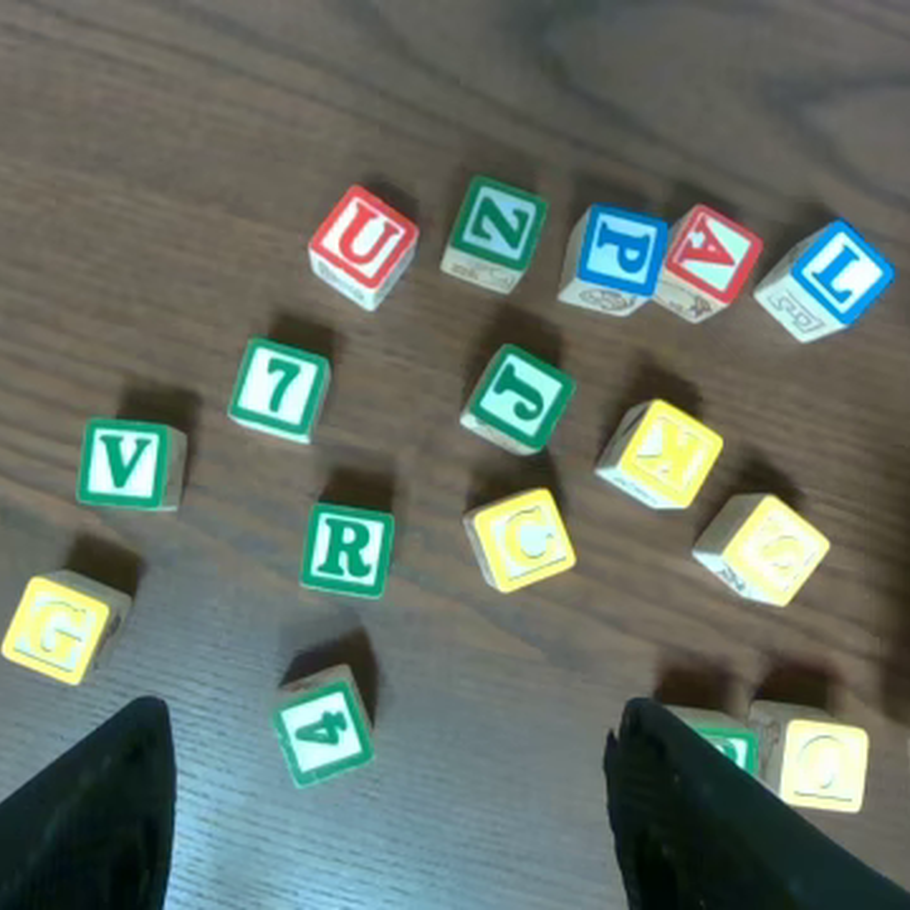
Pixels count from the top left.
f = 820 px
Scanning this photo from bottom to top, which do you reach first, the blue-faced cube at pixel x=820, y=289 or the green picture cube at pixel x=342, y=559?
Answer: The green picture cube.
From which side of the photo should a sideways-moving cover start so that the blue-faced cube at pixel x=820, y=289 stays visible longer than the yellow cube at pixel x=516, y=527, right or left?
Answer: Left.
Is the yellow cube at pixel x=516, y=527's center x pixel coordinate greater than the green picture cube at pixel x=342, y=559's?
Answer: Yes.
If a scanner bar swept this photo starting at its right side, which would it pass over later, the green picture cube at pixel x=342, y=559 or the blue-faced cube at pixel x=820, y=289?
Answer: The green picture cube.
